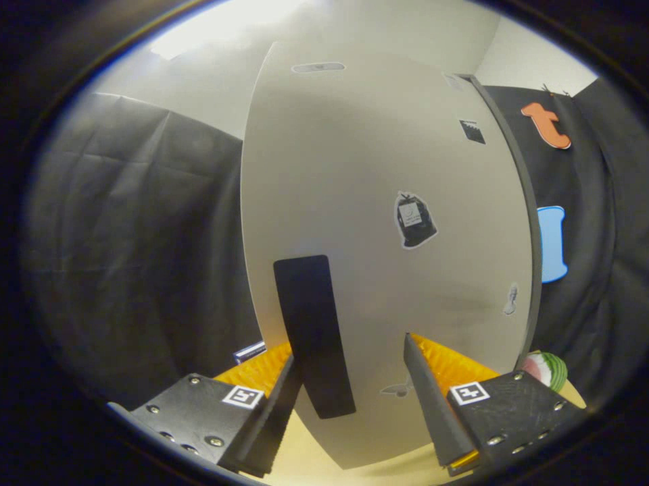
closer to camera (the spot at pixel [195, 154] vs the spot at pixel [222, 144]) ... the spot at pixel [195, 154]
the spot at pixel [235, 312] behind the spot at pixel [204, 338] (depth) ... 0.145 m
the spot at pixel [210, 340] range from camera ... 0.666 m
